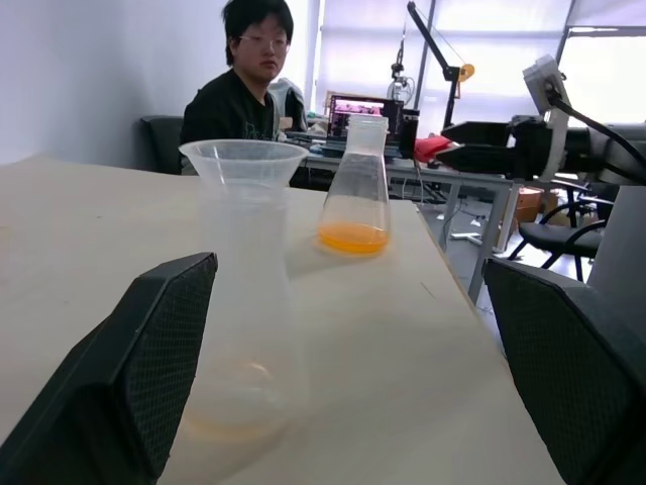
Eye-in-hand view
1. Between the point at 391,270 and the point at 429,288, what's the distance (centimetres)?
5.1 cm
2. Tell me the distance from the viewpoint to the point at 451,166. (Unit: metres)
0.386 m
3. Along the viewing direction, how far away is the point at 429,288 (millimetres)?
413 mm
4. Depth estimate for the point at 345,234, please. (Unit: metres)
0.456 m
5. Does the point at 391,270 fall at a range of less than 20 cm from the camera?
No
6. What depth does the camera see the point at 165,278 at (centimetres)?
7.7 cm
